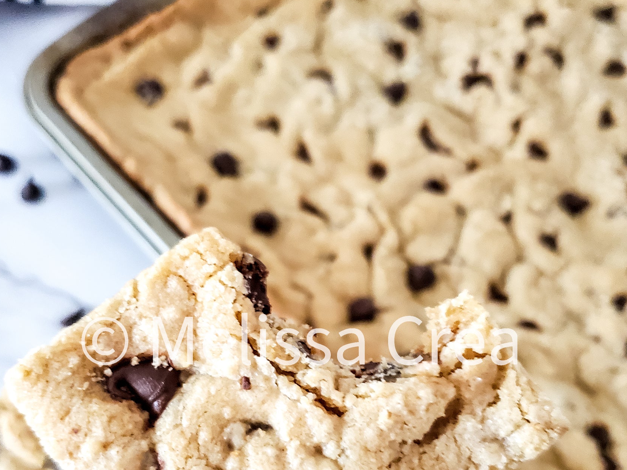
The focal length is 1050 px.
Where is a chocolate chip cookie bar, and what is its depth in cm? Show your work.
Pixel: (270, 430)
Edges: (10, 395), (542, 449)
Apparent span = sqrt((542 - 10)**2 + (449 - 395)**2) = 535 px
Physical span ~ 7.1 cm
Distance from the camera = focal length * physical span / apparent span = 1050 * 7.1 / 535 = 13.9 cm
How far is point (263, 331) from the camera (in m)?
0.141
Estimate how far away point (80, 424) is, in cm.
14.0
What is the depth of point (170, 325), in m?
0.143
